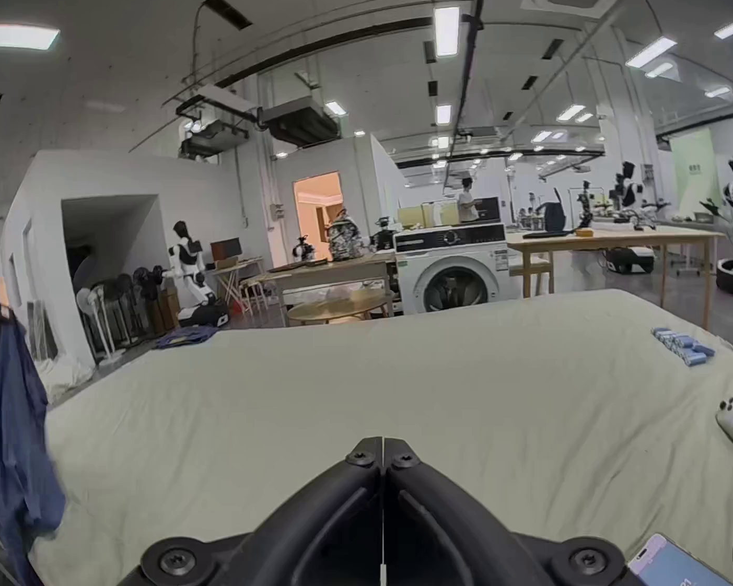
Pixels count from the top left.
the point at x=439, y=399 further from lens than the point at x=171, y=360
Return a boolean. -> false
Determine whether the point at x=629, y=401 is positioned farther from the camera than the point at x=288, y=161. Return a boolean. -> false
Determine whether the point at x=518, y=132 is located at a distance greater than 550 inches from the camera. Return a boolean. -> false
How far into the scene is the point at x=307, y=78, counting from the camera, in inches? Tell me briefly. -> The range from the camera to the point at x=307, y=78 is 249.6 inches.
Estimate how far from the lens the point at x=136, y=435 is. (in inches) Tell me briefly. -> Relative to the camera, the point at x=136, y=435 sits at a depth of 19.6 inches.
